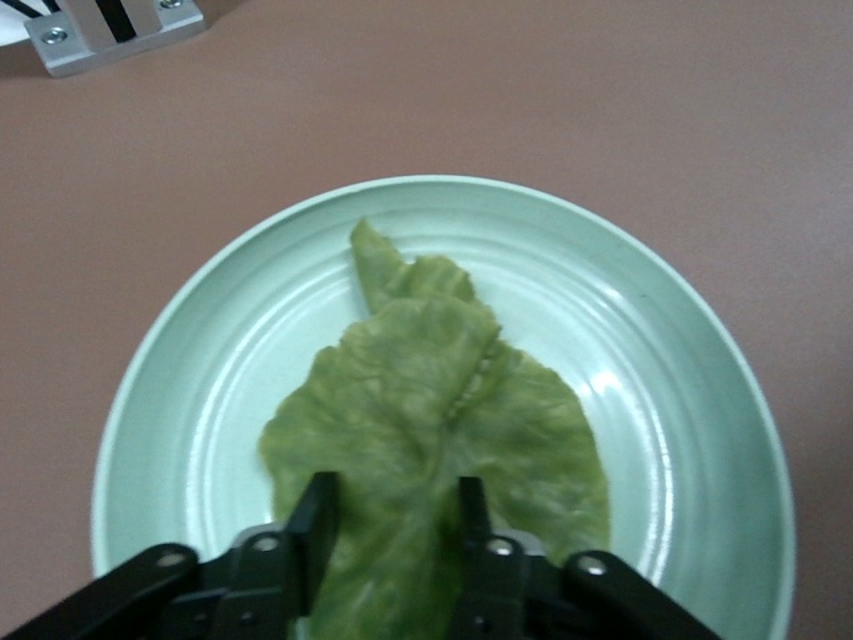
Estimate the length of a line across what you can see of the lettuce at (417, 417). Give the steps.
Real span ≈ 12.1 cm
Edges: (362, 221), (460, 566)
Span in pixels = √((460 − 362)² + (566 − 221)²) = 359 px
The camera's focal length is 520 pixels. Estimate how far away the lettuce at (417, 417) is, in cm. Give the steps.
Depth = focal length × real span ÷ span in pixels = 520 × 12.1 ÷ 359 = 17.5 cm
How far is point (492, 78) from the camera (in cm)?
26.3
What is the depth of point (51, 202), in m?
0.217
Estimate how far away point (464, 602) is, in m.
0.092
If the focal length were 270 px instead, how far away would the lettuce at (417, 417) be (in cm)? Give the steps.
Depth = focal length × real span ÷ span in pixels = 270 × 12.1 ÷ 359 = 9.1 cm
